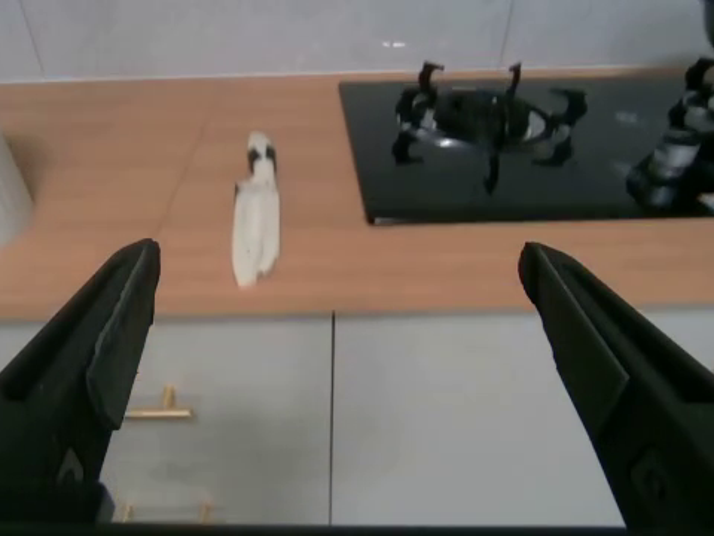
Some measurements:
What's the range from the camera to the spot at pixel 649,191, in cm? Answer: 51.7 centimeters
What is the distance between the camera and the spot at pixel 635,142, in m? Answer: 0.616 meters
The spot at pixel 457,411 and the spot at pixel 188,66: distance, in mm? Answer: 692 millimeters
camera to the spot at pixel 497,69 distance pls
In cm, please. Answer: 86.7 centimeters
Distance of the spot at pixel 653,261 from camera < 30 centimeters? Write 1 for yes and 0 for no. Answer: 0
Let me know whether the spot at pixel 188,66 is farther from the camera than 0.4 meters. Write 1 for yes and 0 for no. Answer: 1
